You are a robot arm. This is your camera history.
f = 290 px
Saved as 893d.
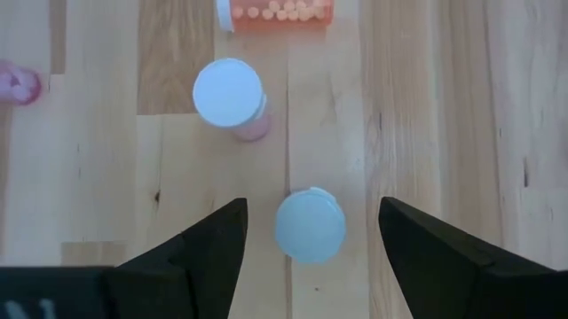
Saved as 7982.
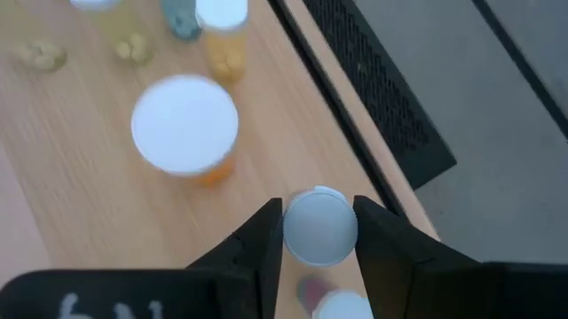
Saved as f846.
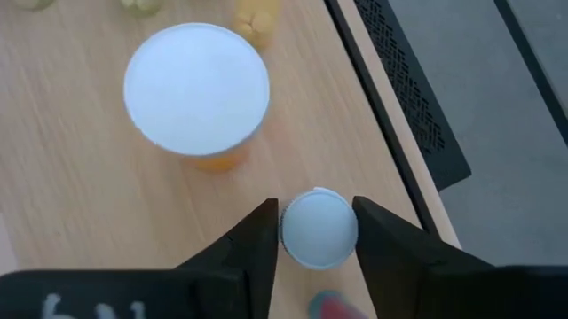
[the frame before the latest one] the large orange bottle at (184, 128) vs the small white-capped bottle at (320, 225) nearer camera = The small white-capped bottle.
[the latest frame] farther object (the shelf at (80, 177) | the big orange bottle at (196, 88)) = The shelf.
